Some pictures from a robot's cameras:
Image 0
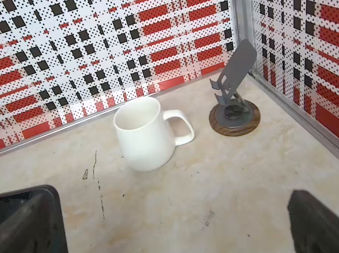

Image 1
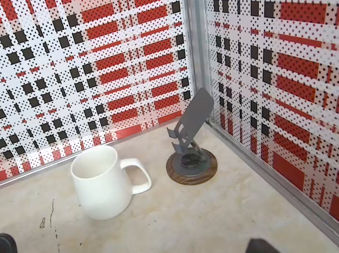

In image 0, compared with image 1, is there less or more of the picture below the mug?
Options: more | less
more
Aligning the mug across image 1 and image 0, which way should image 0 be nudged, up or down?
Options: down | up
down
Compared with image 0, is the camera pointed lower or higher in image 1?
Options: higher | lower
higher
